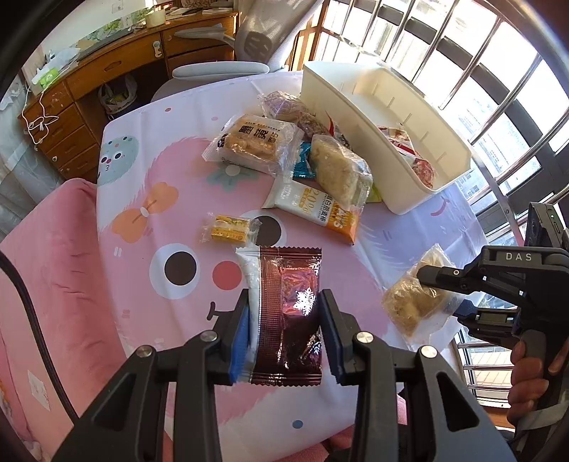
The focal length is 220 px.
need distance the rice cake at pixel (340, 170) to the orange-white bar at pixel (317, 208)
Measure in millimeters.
Around 55 mm, point to point.
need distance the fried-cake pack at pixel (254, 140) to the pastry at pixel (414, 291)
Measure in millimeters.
Around 253 mm, point to point.
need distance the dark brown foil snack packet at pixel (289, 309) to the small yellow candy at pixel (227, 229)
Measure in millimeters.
Around 163 mm, point to point.
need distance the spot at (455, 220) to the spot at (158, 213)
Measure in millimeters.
Around 504 mm, point to point.
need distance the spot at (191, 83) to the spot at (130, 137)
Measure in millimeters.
Around 188 mm, point to point.
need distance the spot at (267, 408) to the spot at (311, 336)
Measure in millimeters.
Around 174 mm, point to point.
